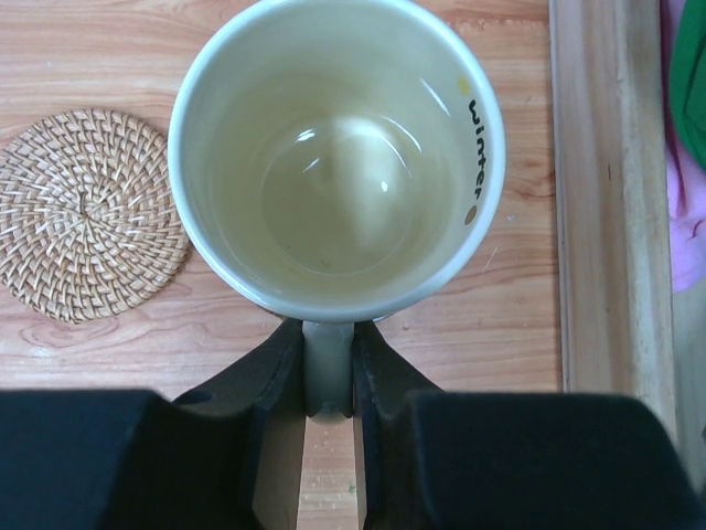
- In this image, is point (702,359) over 0.14 m away from the camera?
a. No
b. Yes
- b
- Estimate depth: point (160,262).
a. 0.470 m
b. 0.197 m
c. 0.304 m
- b
- Between point (39,298) and point (157,487), what's closest to the camera?
a. point (39,298)
b. point (157,487)
- b
- Distance of point (519,188) from the lens?
a. 0.106 m
b. 0.054 m
c. 0.405 m
d. 0.207 m
- d
- dist point (39,298) to point (624,99)?
a. 0.174 m
b. 0.260 m
- b
- Distance of point (134,42) from the lens?
a. 0.395 m
b. 0.105 m
c. 0.766 m
d. 0.204 m
- d
- Need depth of point (624,99) from the camera.
a. 0.157 m
b. 0.340 m
- a
